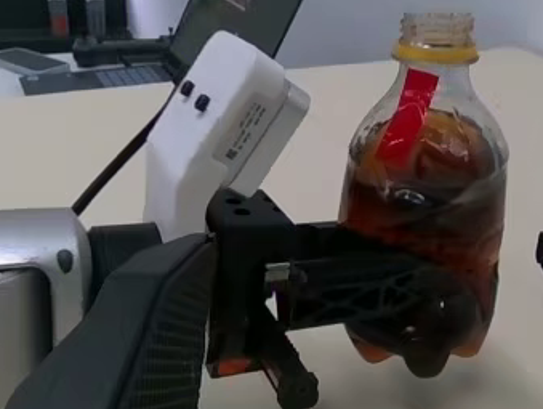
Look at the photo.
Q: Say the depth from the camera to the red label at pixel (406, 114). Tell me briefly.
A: 24.4 cm or so.
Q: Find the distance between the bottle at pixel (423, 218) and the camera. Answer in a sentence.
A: I'd say 24.0 cm.
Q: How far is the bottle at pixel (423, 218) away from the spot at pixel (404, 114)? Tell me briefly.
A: Roughly 4.1 cm in a straight line.
